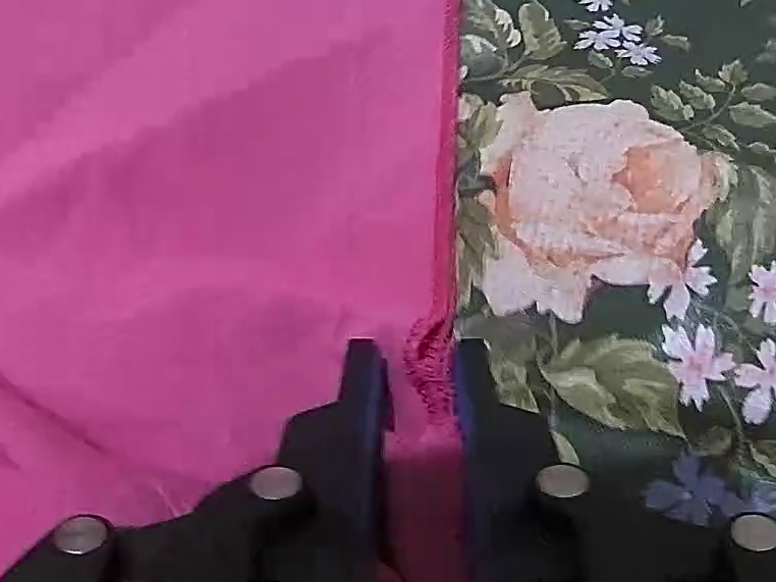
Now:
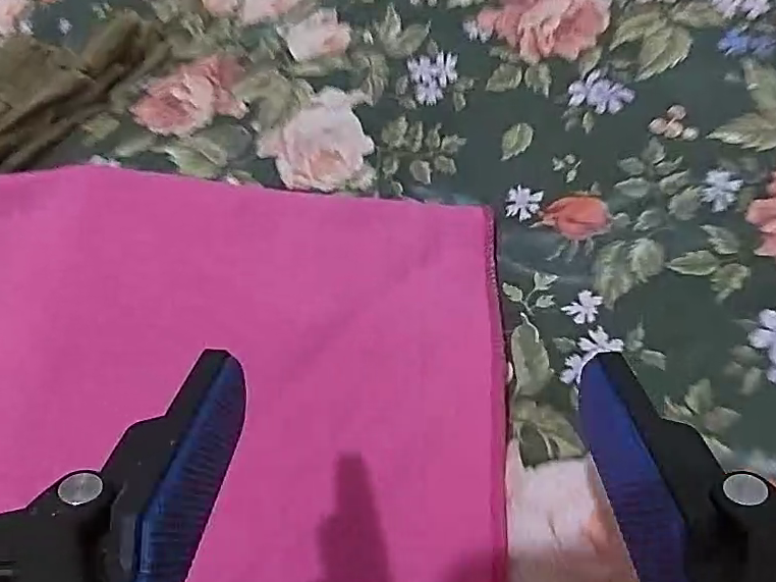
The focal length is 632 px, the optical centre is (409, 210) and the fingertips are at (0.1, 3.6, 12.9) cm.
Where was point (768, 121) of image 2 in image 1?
out of view
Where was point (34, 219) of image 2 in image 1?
out of view
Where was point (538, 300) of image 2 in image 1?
out of view
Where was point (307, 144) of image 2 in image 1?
out of view
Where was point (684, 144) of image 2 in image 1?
out of view
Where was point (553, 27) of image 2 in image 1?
out of view
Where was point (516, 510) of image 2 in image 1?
[529, 148]
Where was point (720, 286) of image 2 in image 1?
out of view
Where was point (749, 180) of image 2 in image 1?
out of view
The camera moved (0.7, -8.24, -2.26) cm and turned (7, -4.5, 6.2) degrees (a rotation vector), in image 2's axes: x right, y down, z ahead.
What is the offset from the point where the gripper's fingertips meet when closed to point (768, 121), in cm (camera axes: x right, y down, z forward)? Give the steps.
Match in image 1: out of view, so can't triangulate
Depth: about 21.7 cm
Right of the camera: about 14.1 cm
Down from the camera: about -3.5 cm
Offset = (right, down, depth) - fingertips = (14.1, -3.5, 21.7) - (0.1, 3.6, 12.9) = (14.0, -7.1, 8.8) cm
Would closing now pinch that exact spot? no
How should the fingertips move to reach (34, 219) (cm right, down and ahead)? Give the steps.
Match in image 1: out of view, so can't triangulate
Depth: about 20.5 cm
Right of the camera: about -14.0 cm
Down from the camera: about 0.3 cm
Offset = (right, down, depth) - fingertips = (-14.0, 0.3, 20.5) - (0.1, 3.6, 12.9) = (-14.1, -3.3, 7.6) cm
Would closing now pinch that exact spot? no
